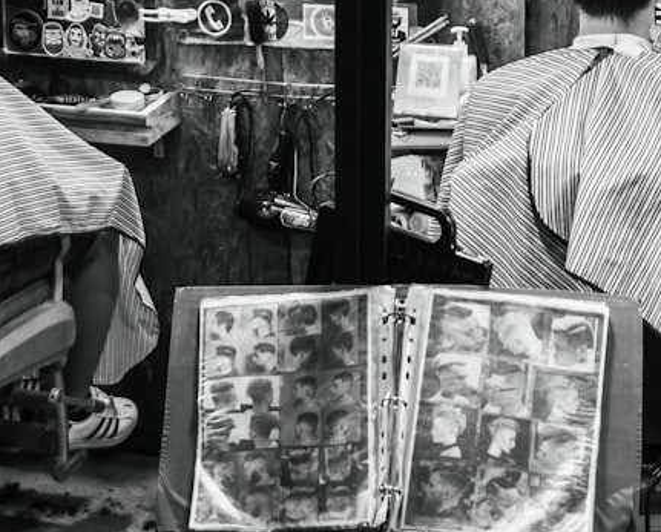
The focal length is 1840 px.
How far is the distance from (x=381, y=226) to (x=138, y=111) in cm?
242

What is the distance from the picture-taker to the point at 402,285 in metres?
2.38

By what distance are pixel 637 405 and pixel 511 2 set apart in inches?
88.3

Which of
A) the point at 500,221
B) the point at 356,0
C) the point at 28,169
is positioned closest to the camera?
the point at 356,0

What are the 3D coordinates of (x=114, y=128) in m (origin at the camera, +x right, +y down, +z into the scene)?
(-0.55, -0.35, 4.68)

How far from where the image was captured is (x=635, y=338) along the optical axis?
2.41m

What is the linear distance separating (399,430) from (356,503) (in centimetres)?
11

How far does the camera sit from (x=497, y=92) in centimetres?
330

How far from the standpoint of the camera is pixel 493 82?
3325mm

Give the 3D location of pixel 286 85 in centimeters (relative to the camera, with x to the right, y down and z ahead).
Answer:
(-11, -47, 472)

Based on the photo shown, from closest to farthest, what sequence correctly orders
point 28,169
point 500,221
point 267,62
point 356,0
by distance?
point 356,0 → point 500,221 → point 28,169 → point 267,62

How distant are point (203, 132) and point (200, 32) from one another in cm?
26

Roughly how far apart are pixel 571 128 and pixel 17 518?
2051mm

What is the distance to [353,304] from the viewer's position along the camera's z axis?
2.35 metres

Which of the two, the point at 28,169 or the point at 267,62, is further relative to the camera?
the point at 267,62

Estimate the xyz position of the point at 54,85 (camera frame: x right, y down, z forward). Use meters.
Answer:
(-0.74, -0.48, 4.89)

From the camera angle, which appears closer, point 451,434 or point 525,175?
point 451,434

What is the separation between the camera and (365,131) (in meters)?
2.26

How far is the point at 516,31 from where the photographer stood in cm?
449

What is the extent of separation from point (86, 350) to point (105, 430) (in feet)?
1.11

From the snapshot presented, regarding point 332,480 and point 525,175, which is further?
point 525,175

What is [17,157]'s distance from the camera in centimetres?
388

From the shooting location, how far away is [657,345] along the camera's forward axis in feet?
10.4
